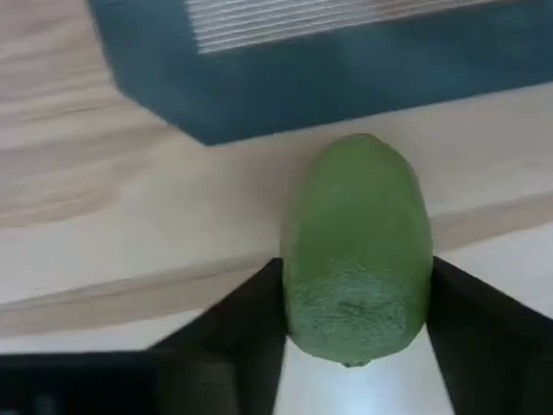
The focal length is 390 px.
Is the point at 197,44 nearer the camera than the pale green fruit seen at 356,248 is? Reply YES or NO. NO
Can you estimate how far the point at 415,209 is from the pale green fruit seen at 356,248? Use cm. 1.9cm
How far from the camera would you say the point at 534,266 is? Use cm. It's roughly 13.2cm from the lens.
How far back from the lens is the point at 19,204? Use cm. About 12.9cm from the camera.
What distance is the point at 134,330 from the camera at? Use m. Close to 0.144m.
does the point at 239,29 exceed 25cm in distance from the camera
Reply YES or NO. NO
